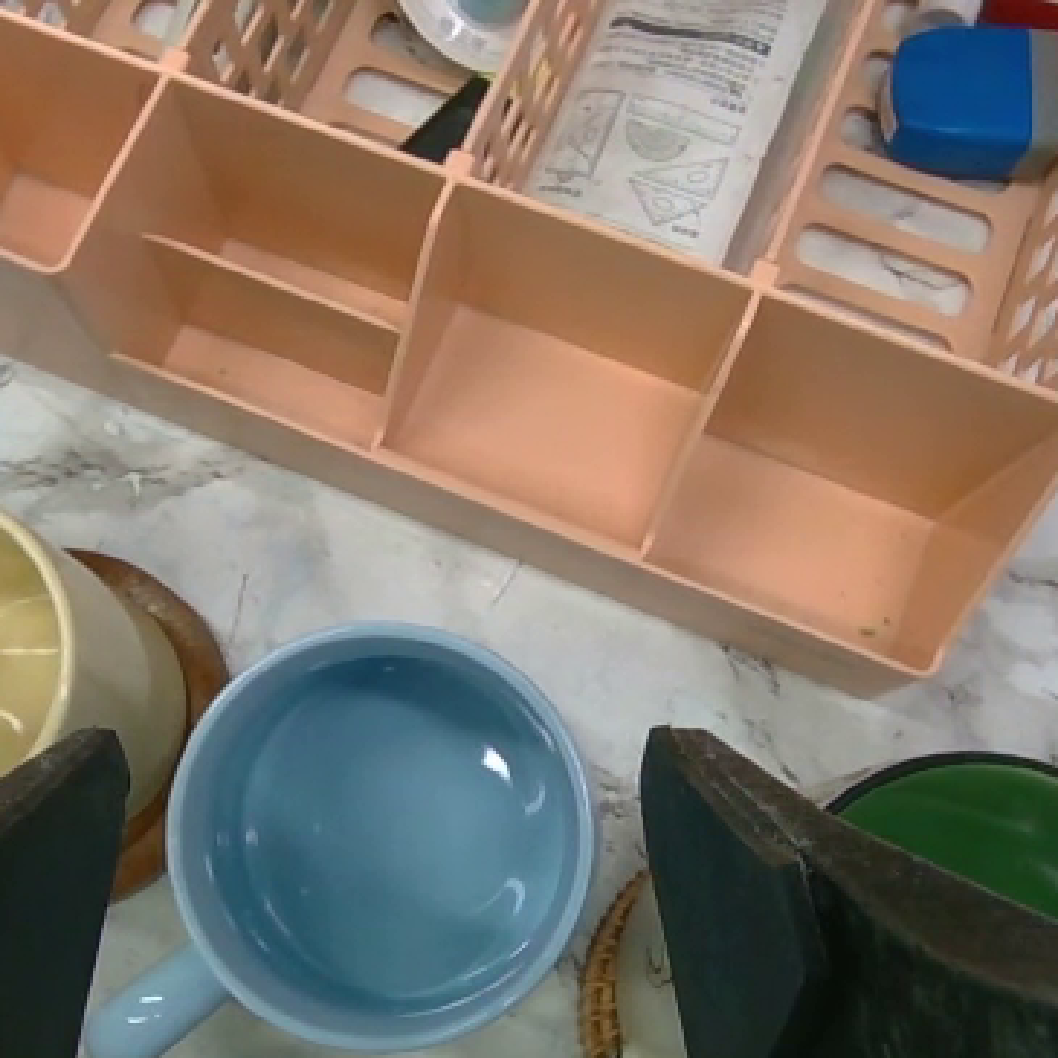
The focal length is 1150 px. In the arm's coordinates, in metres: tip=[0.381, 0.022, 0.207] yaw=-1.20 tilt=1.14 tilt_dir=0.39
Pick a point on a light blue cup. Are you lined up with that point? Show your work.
Light blue cup: pixel (381, 833)
Going straight down, the gripper lands at: (419, 838)
Offset right in the picture ≈ -0.010 m
Offset up in the picture ≈ 0.001 m
Picture right, in the arm's axes = (cos(yaw), sin(yaw)) = (cos(-1.20), sin(-1.20)) = (0.362, -0.932)
Picture up, in the arm's axes = (-sin(yaw), cos(yaw)) = (0.932, 0.362)
Move = offset right × picture right + offset up × picture up = -0.010 × (0.362, -0.932) + 0.001 × (0.932, 0.362) = (-0.003, 0.010) m
New position = tip + move = (0.381, 0.022) + (-0.003, 0.010) = (0.378, 0.032) m
Length of the move = √((-0.003)² + 0.010²) = 0.010 m
Lined up (within 0.02 m)? 0.010 < 0.02, so yes
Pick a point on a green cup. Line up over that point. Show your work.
Green cup: pixel (1018, 827)
Going straight down, the gripper lands at: (419, 838)
Offset right in the picture ≈ 0.132 m
Offset up in the picture ≈ -0.004 m
Picture right, in the arm's axes = (cos(yaw), sin(yaw)) = (cos(-1.20), sin(-1.20)) = (0.362, -0.932)
Picture up, in the arm's axes = (-sin(yaw), cos(yaw)) = (0.932, 0.362)
Move = offset right × picture right + offset up × picture up = 0.132 × (0.362, -0.932) + (-0.004) × (0.932, 0.362) = (0.044, -0.124) m
New position = tip + move = (0.381, 0.022) + (0.044, -0.124) = (0.425, -0.102) m
Length of the move = √(0.044² + (-0.124)²) = 0.132 m
Lined up already (within 0.02 m)? 0.132 ≥ 0.02, so no
